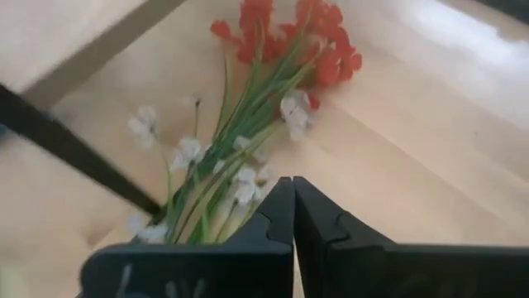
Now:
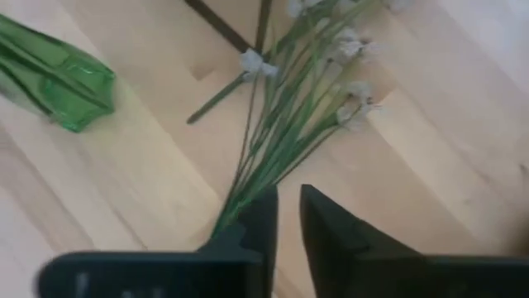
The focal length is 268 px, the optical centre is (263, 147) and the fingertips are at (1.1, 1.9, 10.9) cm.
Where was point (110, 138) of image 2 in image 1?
out of view
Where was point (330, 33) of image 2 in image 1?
[229, 173]
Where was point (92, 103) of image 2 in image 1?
out of view
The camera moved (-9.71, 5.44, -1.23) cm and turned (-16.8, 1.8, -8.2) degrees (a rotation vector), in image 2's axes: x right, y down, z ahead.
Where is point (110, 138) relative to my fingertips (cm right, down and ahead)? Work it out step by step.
Same point in image 1: out of view, so can't triangulate
Estimated depth ≈ 21.4 cm
Right of the camera = (x - centre x) · depth / focal length = (110 - 263) · 21.4 / 268 = -12.2 cm
Down from the camera = (y - centre y) · depth / focal length = (138 - 147) · 21.4 / 268 = -0.7 cm
From the fingertips = (right, down, depth) - fingertips = (-12.2, -0.7, 21.4) - (1.1, 1.9, 10.9) = (-13.3, -2.6, 10.5) cm
Between the fingers? no
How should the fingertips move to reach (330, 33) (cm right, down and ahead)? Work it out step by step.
Same point in image 1: (229, 173)
Lens distortion: small
Without the rotation = (229, 173) rotated by (16.8, -1.8, 8.2) degrees = (222, 88)
Shift in x = 222 - 330 = -108 px
Pixels from centre = 222 - 263 = -41 px
Depth = (focal length · move right - pixels from centre · move ahead) / shift = (268 · (-9.71) - (-41) · (-1.23)) / (-108) = (-2602.28 - 50.43) / (-108) = -2652.71 / (-108) = 24.6 cm
Right of the camera = (x - centre x) · depth / focal length = (330 - 263) · 24.6 / 268 = 6.2 cm
Down from the camera = (y - centre y) · depth / focal length = (33 - 147) · 24.6 / 268 = -10.5 cm
From the fingertips = (right, down, depth) - fingertips = (6.2, -10.5, 24.6) - (1.1, 1.9, 10.9) = (5.1, -12.4, 13.7) cm
Between the fingers? no
